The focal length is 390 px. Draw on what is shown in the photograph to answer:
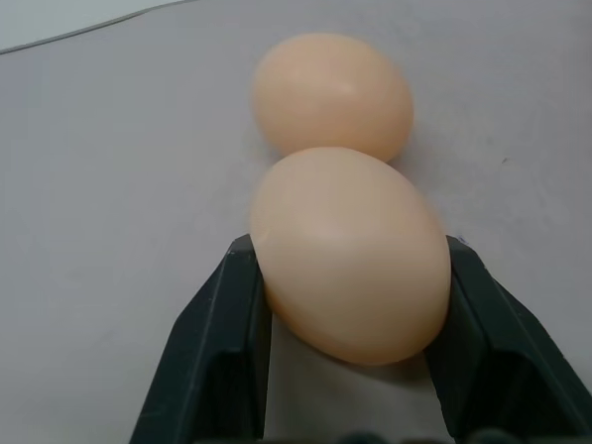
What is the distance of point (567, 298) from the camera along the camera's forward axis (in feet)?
0.291

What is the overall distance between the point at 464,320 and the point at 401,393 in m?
0.023

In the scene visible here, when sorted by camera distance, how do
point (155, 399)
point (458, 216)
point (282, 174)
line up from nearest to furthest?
point (155, 399)
point (282, 174)
point (458, 216)

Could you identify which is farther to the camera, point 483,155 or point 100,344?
point 483,155

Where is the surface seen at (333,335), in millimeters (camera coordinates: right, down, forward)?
(7, 21, 70)

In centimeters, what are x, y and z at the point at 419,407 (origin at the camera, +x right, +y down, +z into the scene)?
(2.4, 3.7, 7.6)

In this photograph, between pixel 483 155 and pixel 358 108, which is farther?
pixel 483 155

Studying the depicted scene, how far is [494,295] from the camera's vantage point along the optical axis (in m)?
0.068

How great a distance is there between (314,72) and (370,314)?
2.47 inches

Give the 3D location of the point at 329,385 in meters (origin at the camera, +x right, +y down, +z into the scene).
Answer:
(0.007, 0.034, 0.081)

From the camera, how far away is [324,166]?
8.1 centimetres

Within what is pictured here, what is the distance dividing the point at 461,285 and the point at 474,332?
10 mm

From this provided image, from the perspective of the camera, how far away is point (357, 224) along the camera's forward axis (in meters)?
0.068

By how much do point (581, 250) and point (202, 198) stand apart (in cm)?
10.6

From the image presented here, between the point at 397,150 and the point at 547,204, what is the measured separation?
4.6 centimetres

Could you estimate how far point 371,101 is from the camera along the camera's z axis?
0.097 meters

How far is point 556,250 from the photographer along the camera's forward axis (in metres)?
0.099

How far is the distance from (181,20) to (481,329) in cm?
20.0

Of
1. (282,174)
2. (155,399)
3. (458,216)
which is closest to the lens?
(155,399)

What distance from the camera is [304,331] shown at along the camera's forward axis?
74 millimetres

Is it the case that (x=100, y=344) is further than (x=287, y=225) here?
Yes

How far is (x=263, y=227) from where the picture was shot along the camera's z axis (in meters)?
0.076

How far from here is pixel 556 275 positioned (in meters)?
0.094
